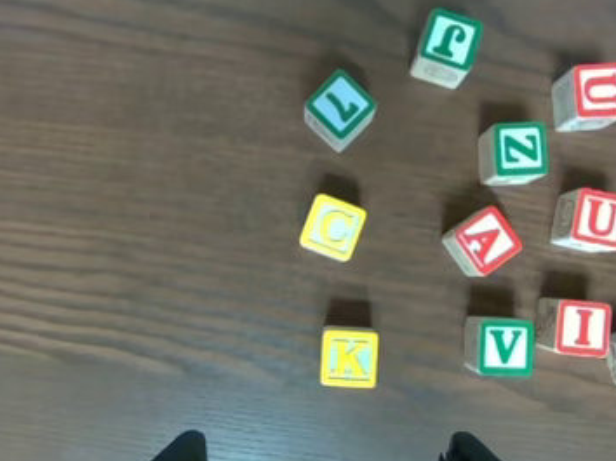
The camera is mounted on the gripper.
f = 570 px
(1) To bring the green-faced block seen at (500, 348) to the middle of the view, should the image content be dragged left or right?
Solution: left
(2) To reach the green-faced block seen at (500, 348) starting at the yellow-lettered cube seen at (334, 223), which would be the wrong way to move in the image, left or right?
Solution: left
